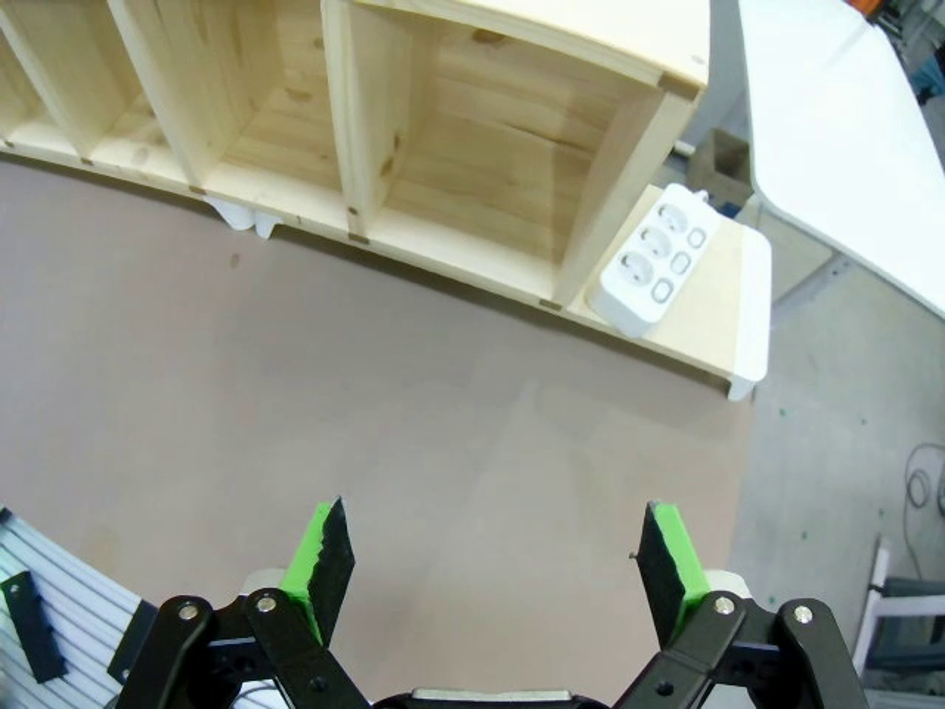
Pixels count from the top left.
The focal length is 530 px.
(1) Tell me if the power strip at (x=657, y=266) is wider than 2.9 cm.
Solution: Yes
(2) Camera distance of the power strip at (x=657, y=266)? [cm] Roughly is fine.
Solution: 49 cm
